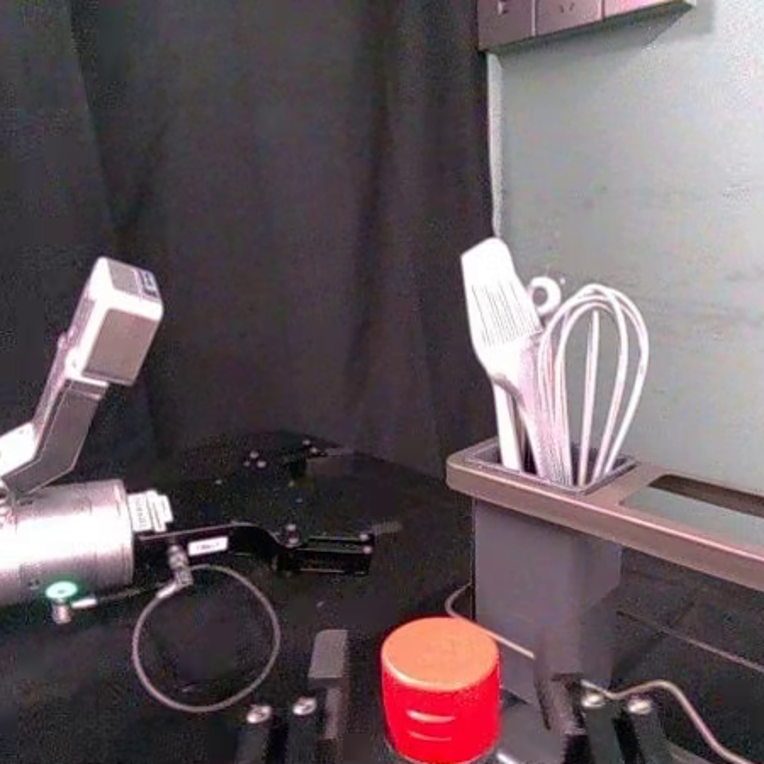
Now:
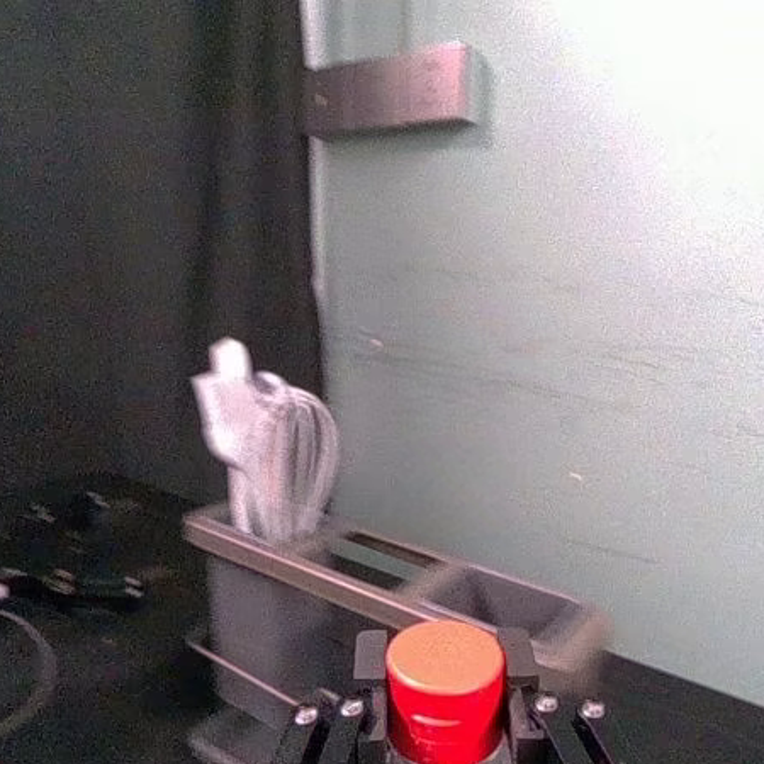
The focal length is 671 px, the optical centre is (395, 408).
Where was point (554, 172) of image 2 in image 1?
out of view
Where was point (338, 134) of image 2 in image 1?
[518, 43]
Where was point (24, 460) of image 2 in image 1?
[207, 417]
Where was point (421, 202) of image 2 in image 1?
[620, 114]
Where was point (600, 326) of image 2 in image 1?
out of view
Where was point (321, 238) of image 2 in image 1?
[498, 169]
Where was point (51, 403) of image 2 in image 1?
[230, 357]
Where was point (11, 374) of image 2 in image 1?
[191, 328]
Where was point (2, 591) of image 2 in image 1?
[223, 544]
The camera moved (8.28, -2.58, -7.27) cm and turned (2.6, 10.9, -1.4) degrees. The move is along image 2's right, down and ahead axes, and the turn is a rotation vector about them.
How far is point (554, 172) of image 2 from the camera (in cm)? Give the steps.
Same point in image 1: out of view, so can't triangulate
Depth ≈ 79.8 cm
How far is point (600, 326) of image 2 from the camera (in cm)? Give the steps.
Same point in image 1: out of view, so can't triangulate
Depth ≈ 80.6 cm
